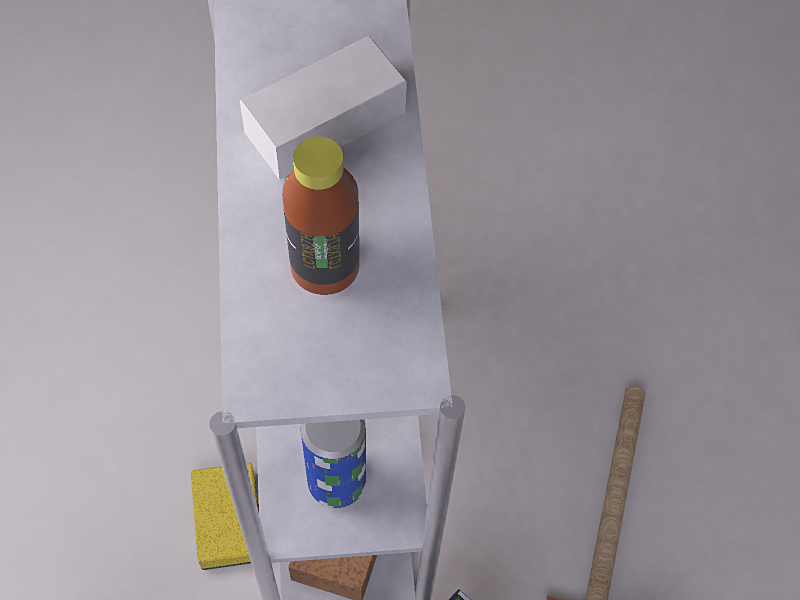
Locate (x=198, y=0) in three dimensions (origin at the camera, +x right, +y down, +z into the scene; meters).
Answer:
(-0.295, -0.438, 1.807)

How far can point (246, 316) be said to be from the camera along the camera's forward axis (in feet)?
2.754

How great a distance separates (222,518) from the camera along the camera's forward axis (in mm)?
1406

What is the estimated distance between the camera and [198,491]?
4.661 feet

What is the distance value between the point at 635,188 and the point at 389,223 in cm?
86.4

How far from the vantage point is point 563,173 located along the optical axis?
1.679 meters

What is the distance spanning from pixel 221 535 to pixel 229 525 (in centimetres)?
1.4

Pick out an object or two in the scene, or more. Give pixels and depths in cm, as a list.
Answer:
- bottle [321, 218]: 76.4 cm
- can [335, 461]: 100.0 cm

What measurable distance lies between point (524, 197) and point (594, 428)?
0.340m

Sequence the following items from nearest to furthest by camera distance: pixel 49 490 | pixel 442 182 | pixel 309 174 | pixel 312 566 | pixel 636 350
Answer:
pixel 309 174 < pixel 312 566 < pixel 49 490 < pixel 636 350 < pixel 442 182

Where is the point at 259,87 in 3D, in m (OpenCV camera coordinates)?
(-0.106, -0.160, 0.929)

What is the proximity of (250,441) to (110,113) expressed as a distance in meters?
0.530

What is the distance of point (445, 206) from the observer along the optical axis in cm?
165.0

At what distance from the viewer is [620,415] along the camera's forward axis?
1.500 m

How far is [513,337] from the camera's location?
156.2cm

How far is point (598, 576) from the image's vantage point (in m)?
1.396

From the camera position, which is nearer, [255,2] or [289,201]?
[289,201]

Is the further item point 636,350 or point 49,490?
point 636,350
